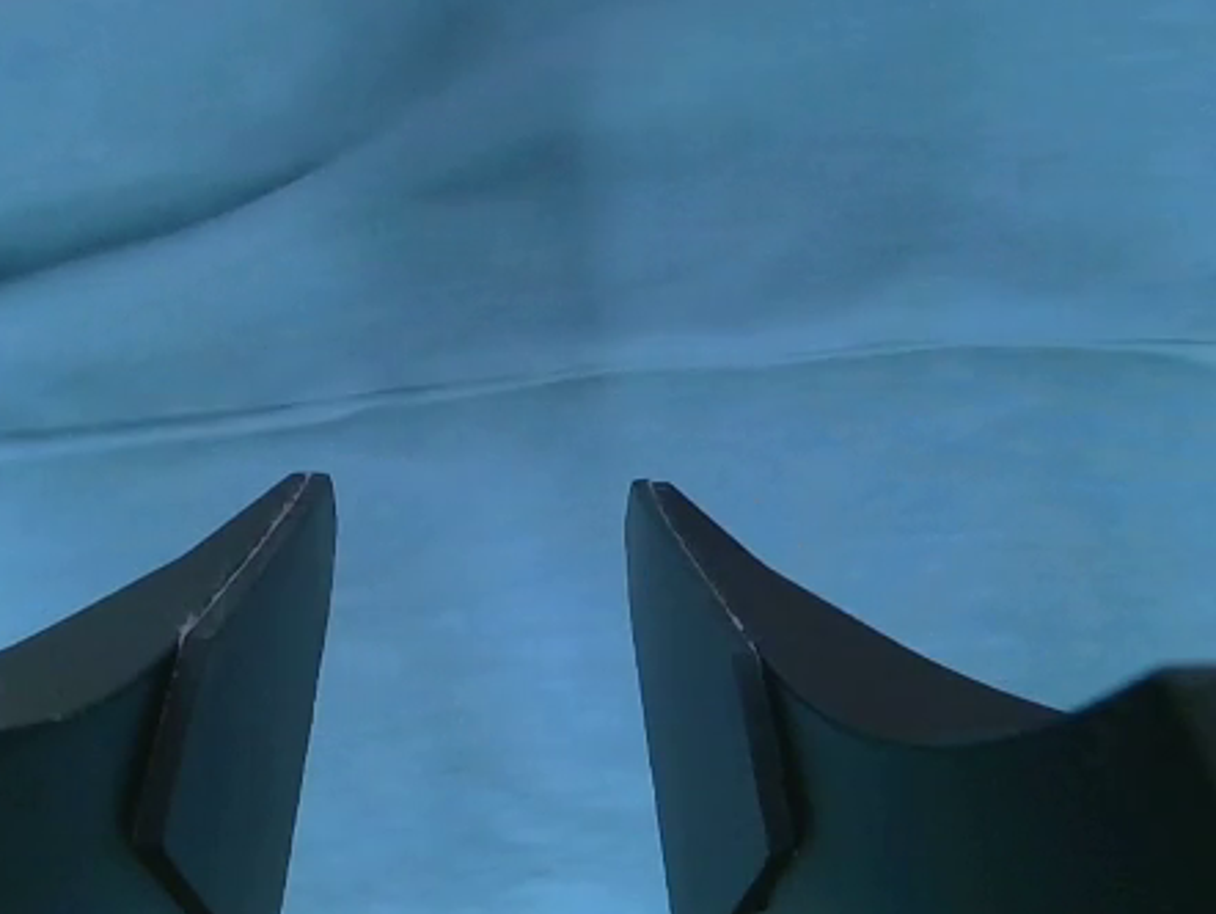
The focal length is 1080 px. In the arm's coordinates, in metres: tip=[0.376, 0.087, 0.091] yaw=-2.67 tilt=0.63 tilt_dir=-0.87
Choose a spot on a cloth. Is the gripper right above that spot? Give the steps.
Cloth: pixel (834, 136)
Where the gripper would land: (539, 363)
Error right in the image ≈ 0.055 m
Error up in the image ≈ 0.046 m
Image right, in the arm's axes = (cos(yaw), sin(yaw)) = (cos(-2.67), sin(-2.67)) = (-0.891, -0.454)
Image up, in the arm's axes = (-sin(yaw), cos(yaw)) = (0.454, -0.891)
Move = error right × image right + error up × image up = 0.055 × (-0.891, -0.454) + 0.046 × (0.454, -0.891) = (-0.028, -0.066) m
Goal = tip + move = (0.376, 0.087) + (-0.028, -0.066) = (0.348, 0.021) m
Length of the move = √((-0.028)² + (-0.066)²) = 0.072 m
Lined up (within 0.02 m)? 0.072 ≥ 0.02, so no
